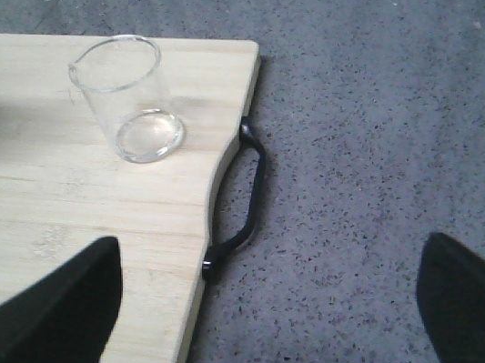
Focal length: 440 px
lateral delta fingertips to the black handle at (x=242, y=210)
1.9 centimeters to the left
How far must the end effector move forward until its tips are level with the black handle at (x=242, y=210)?
13.2 centimeters
